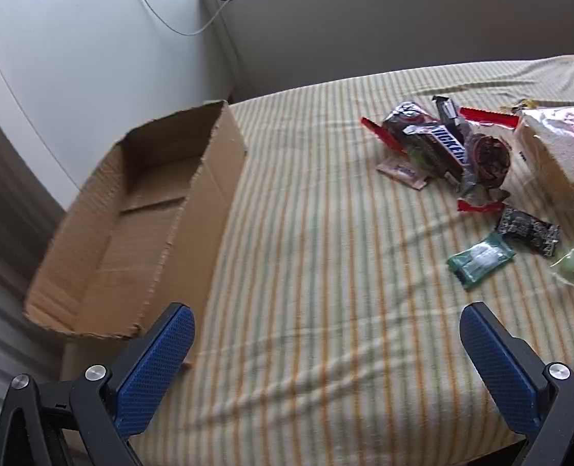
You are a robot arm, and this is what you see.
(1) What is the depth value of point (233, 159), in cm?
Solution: 30.4 centimeters.
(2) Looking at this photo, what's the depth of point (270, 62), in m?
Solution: 0.765 meters.
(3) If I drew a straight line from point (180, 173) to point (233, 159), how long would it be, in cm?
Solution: 8.7 centimeters.
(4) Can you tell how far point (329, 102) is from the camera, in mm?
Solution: 362 millimeters.
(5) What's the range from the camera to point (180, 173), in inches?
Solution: 13.9 inches.
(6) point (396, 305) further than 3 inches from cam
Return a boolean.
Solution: True
